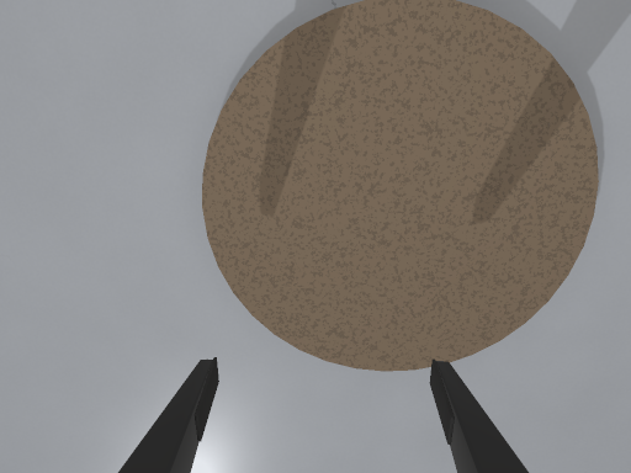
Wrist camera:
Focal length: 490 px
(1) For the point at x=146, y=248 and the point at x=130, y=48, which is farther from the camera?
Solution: The point at x=146, y=248
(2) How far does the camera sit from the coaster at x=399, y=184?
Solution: About 5.0 inches
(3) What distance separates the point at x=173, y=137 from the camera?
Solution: About 5.1 inches
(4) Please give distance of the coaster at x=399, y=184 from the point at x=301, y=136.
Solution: About 1.1 inches
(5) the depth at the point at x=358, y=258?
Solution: About 5.4 inches
